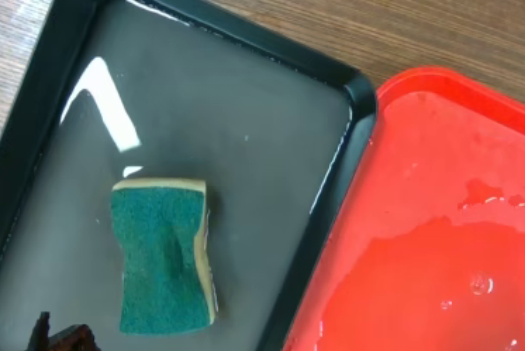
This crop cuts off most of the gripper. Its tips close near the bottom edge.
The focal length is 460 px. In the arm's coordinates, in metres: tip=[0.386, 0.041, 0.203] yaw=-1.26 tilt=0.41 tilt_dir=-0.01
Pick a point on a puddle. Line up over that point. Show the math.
Puddle: at (455, 306)
Where the gripper would land: (283, 217)
Error right in the image ~ 0.123 m
Error up in the image ~ -0.066 m
Image right, in the arm's axes = (cos(yaw), sin(yaw)) = (cos(-1.26), sin(-1.26)) = (0.306, -0.952)
Image up, in the arm's axes = (-sin(yaw), cos(yaw)) = (0.952, 0.306)
Move = error right * image right + error up * image up = 0.123 * (0.306, -0.952) + (-0.066) * (0.952, 0.306) = (-0.025, -0.137) m
Goal = tip + move = (0.386, 0.041) + (-0.025, -0.137) = (0.361, -0.096) m
Length of the move = sqrt((-0.025)**2 + (-0.137)**2) = 0.139 m
Lined up before the move (within 0.02 m)? 0.139 >= 0.02, so no
